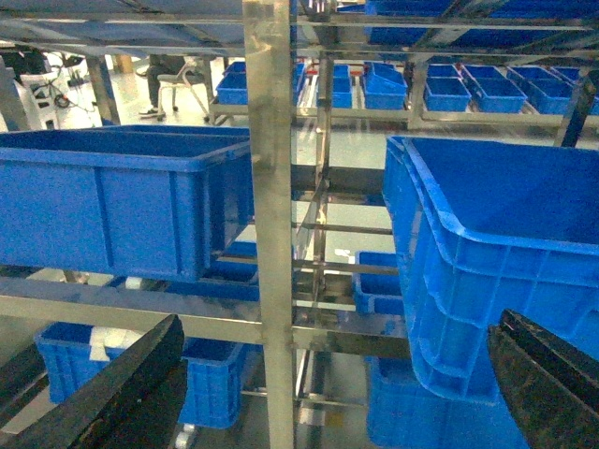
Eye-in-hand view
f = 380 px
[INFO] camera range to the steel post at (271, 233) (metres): 0.391
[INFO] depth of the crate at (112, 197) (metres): 0.489
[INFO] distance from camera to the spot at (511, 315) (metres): 0.094
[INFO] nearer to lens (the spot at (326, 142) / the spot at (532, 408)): spot at (532, 408)
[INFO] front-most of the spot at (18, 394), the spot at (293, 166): spot at (293, 166)
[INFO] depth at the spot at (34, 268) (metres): 0.551
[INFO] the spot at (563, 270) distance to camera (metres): 0.272
